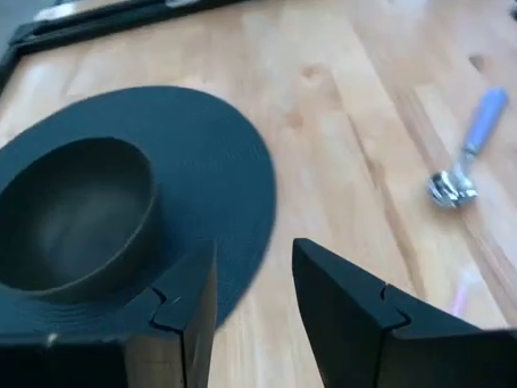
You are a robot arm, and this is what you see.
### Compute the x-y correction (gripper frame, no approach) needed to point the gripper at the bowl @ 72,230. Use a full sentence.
In the tool frame, pointing the fingers straight at the bowl @ 72,230 calls for a shift of 14.1 cm left and 9.2 cm down.

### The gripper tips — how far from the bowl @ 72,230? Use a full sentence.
The distance from the fingertips to the bowl @ 72,230 is 26.0 cm.

